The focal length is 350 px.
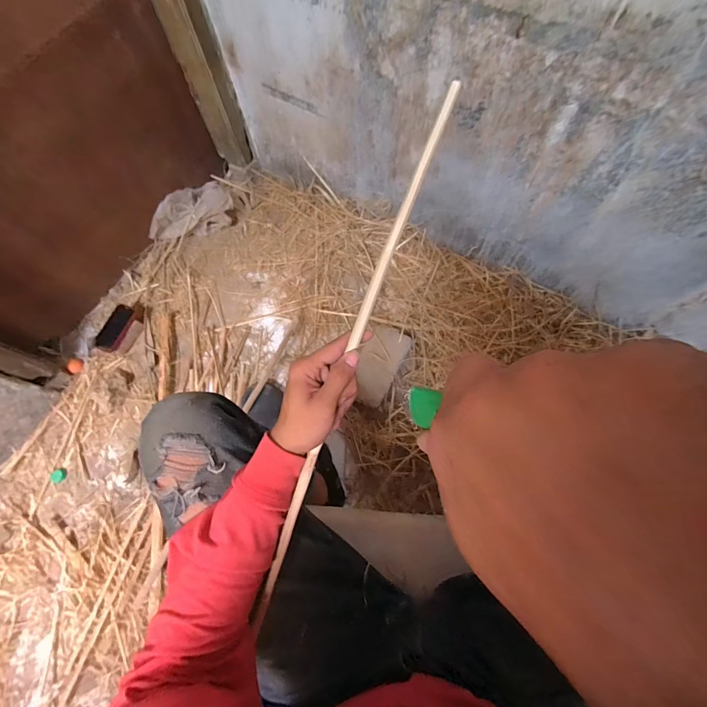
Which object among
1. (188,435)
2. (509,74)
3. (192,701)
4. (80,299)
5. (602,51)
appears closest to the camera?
(192,701)

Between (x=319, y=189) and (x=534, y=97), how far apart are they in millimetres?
634

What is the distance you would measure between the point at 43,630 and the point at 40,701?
0.407 feet

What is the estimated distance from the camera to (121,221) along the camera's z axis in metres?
0.995

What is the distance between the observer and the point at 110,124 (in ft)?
2.815

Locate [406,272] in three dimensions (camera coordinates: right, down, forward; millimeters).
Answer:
(153, -233, 1021)

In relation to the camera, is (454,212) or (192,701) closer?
(192,701)

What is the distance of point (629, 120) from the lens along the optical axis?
0.563m

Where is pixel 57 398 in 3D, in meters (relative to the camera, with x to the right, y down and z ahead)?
(-0.782, 0.119, 0.936)

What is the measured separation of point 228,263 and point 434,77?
716 mm

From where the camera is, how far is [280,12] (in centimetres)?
71.8

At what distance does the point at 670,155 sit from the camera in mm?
568

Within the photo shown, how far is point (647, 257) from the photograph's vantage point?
2.366 feet

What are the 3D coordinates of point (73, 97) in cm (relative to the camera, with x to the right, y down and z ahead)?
(-61.2, -55.8, 77.2)

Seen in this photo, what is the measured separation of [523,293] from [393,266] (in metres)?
0.357

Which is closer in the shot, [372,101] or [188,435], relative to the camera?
[188,435]

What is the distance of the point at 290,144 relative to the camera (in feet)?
3.388

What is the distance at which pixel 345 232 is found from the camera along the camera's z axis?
102.8 cm

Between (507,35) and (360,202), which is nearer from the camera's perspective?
(507,35)

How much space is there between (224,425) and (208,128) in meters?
1.050

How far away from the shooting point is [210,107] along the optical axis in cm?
97.7

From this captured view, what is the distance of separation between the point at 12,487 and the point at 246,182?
1.065 m

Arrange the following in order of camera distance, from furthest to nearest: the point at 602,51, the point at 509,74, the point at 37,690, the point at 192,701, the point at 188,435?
1. the point at 37,690
2. the point at 509,74
3. the point at 602,51
4. the point at 188,435
5. the point at 192,701
